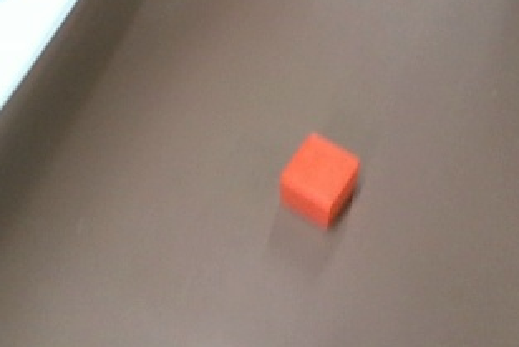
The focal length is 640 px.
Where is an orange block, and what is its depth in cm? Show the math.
Position in the image: (319, 178)
Opposite edges: (299, 211), (339, 148)
Span in the image = sqrt((339 - 299)^2 + (211 - 148)^2) = 75 px
Physical span ≈ 6.3 cm
Depth = focal length * physical span / span in the image = 640 * 6.3 / 75 = 53.8 cm
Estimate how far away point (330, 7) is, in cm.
66.8
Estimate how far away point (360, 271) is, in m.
0.54
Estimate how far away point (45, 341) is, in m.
0.52
